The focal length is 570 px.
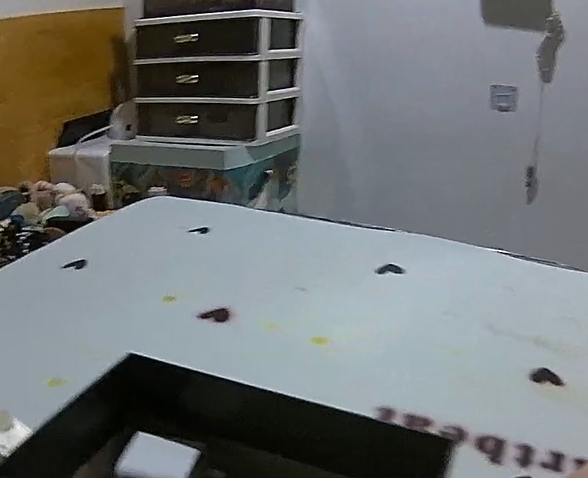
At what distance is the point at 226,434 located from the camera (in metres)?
0.303

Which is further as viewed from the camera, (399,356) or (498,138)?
(498,138)

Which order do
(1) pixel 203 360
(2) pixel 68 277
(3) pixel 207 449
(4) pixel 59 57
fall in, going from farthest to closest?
(4) pixel 59 57 → (2) pixel 68 277 → (1) pixel 203 360 → (3) pixel 207 449

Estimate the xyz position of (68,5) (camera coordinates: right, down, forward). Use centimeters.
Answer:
(-56.8, -60.8, 128.8)

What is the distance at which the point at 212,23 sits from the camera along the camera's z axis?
1112mm

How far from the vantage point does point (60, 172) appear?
129.4cm

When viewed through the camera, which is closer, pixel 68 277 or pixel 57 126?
pixel 68 277

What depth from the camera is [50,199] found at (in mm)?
1163

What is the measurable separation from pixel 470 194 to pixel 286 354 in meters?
0.864

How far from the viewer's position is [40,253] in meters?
0.651

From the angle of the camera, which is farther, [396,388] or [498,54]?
[498,54]

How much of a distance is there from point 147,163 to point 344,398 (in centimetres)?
92.7

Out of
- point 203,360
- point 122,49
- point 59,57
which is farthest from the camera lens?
point 122,49

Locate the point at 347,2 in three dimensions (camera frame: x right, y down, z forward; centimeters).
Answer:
(10.8, -52.8, 119.2)

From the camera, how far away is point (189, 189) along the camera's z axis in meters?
1.161

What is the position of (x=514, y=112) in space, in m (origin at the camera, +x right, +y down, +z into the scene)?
(0.444, -0.274, 1.102)

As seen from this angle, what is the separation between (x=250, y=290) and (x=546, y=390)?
0.286 meters

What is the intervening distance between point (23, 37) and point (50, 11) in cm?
10.9

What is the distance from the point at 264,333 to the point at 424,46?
0.885 meters

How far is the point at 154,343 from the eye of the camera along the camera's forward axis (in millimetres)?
456

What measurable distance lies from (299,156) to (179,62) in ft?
1.203

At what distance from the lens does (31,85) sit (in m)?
1.237

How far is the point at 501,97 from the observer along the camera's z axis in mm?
1105
